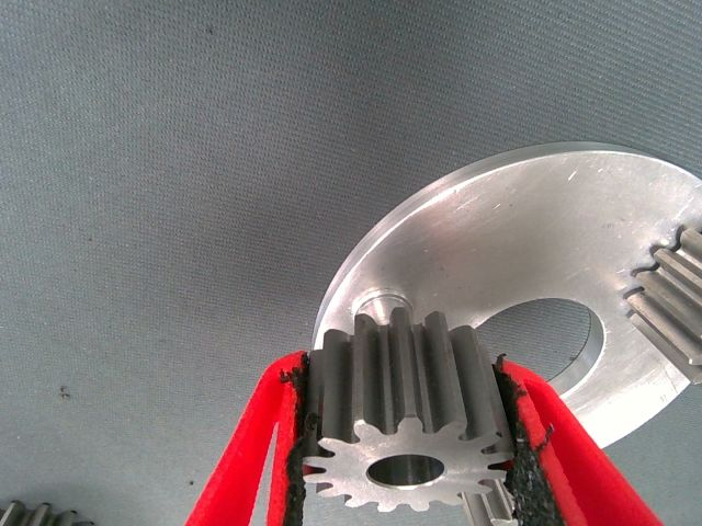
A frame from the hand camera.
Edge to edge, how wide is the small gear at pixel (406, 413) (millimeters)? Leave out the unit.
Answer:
37
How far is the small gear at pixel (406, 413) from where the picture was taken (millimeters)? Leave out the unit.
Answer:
72
